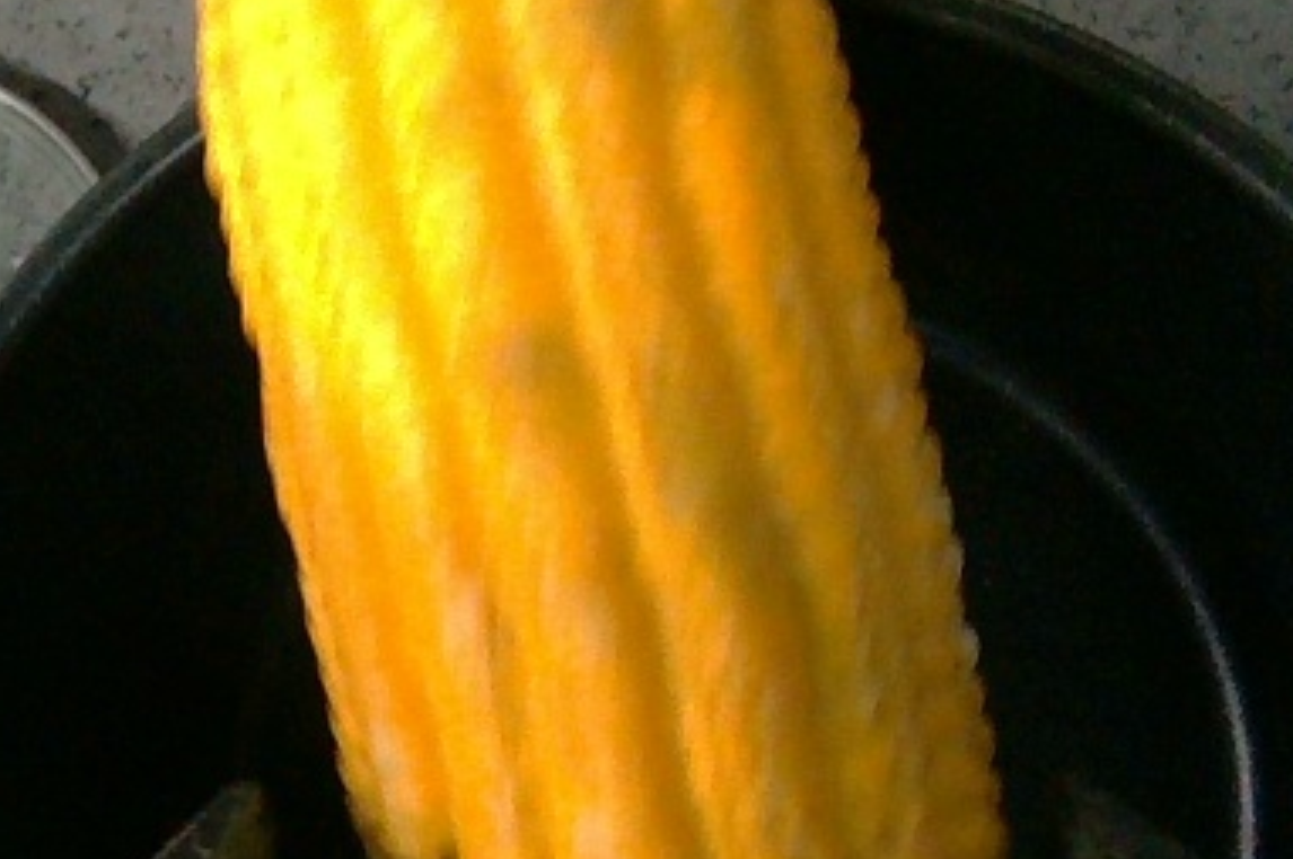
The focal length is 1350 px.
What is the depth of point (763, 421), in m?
0.082
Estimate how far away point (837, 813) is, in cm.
8.2
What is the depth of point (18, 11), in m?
0.250
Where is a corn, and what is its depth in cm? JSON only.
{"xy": [604, 454], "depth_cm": 8.1}
